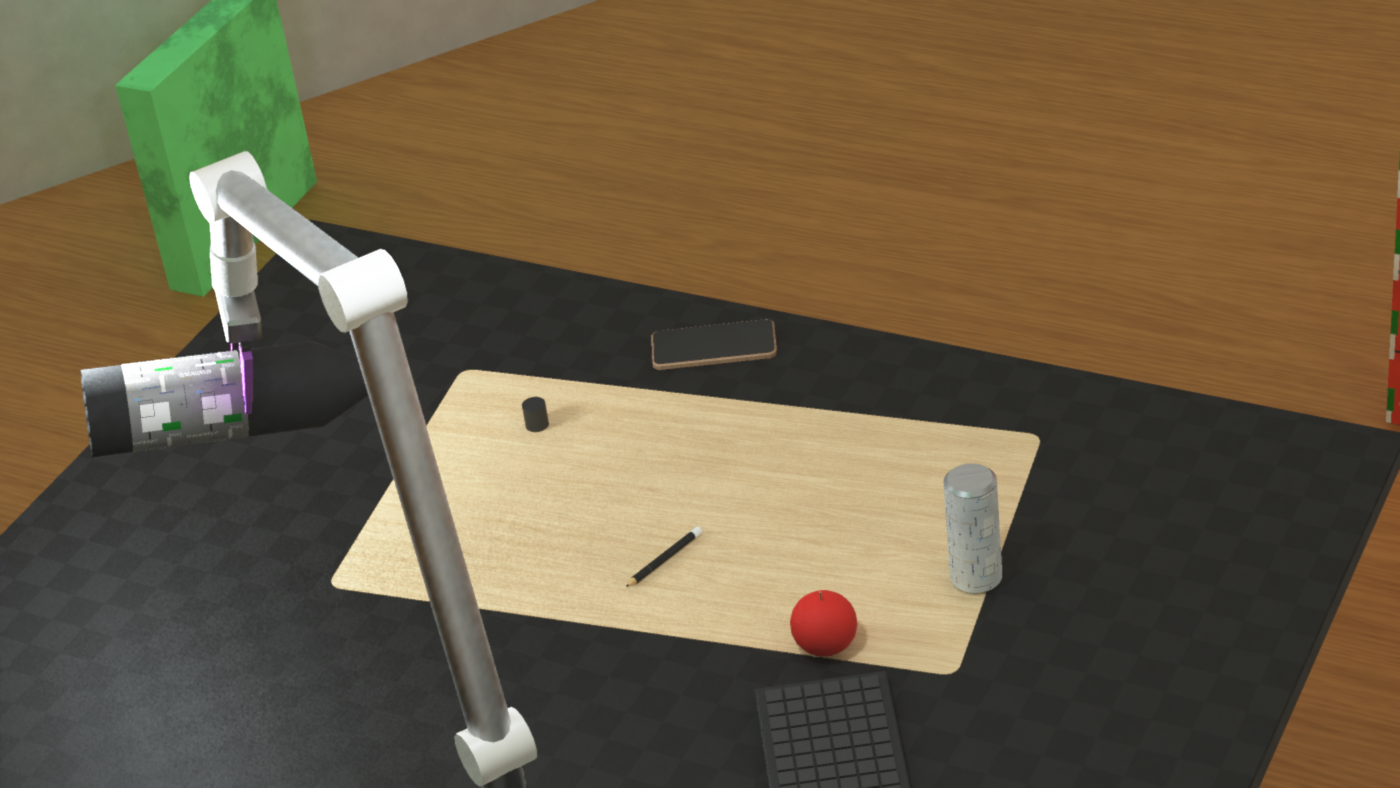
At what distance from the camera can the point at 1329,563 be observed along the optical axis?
2.863 m

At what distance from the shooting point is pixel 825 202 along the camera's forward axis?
489.3 centimetres

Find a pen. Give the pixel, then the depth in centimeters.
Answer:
[665, 556], 296.8 centimeters

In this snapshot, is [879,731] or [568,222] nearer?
[879,731]

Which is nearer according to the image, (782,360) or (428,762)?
(428,762)

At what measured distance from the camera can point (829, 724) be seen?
8.975ft

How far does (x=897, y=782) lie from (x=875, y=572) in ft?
1.049

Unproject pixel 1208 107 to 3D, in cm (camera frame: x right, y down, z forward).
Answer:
(89.5, -50.4, 500.4)

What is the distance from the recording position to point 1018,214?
15.755 feet

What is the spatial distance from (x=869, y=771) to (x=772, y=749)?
0.330 feet

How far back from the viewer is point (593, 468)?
10.205 feet

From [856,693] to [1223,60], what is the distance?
264.5 cm

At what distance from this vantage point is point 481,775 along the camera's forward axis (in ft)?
8.320

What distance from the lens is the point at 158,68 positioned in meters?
4.662

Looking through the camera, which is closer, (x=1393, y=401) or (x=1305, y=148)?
(x=1393, y=401)

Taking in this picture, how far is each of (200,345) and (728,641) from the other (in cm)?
86.3

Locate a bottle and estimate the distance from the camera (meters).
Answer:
[217,397], 2.825 meters

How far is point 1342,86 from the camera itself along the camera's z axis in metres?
5.012

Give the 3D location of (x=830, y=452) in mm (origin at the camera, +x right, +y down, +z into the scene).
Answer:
(142, 64, 3089)
